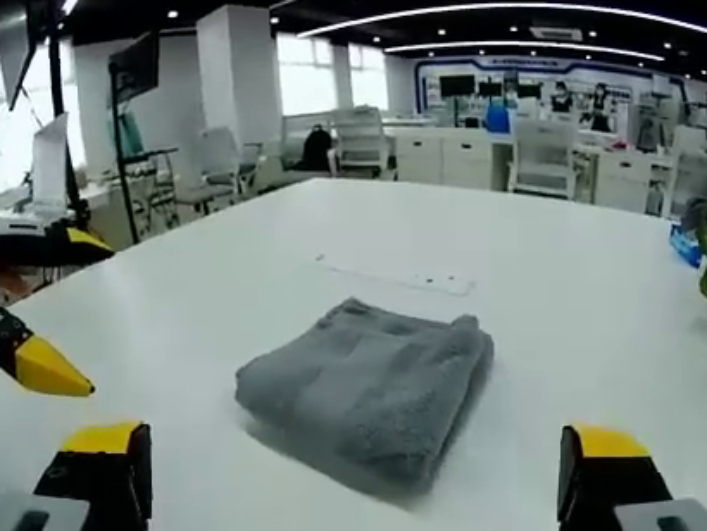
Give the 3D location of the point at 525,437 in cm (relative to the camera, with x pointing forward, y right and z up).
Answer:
(25.3, 14.2, -14.0)

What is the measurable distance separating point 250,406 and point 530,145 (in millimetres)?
2616

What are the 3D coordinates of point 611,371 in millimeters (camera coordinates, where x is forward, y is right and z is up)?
(301, 270, -110)

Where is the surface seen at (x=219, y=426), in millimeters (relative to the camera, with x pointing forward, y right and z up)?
(289, -119, -144)

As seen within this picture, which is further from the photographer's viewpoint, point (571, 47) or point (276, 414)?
point (571, 47)

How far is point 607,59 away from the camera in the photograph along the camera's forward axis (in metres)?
4.51

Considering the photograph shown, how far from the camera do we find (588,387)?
11.39 inches

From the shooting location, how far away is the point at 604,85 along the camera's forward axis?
15.474ft

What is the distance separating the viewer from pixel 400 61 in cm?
645.9

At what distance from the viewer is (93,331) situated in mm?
434

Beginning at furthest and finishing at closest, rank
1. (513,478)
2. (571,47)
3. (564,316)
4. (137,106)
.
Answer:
(571,47), (137,106), (564,316), (513,478)

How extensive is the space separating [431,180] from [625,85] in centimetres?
518.5

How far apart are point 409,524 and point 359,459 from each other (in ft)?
0.20

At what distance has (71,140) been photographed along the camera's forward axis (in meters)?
3.38

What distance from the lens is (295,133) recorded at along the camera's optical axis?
3.06 meters

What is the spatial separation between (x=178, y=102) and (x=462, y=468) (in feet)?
18.10

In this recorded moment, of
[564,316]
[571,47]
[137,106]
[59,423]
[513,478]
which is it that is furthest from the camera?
[571,47]

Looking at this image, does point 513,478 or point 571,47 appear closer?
point 513,478

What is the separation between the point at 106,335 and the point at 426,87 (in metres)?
7.12

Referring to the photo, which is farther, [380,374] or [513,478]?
[380,374]

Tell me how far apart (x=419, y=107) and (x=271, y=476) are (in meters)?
7.17

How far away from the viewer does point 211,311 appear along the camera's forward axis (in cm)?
48.0

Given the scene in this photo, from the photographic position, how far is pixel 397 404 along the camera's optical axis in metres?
0.25
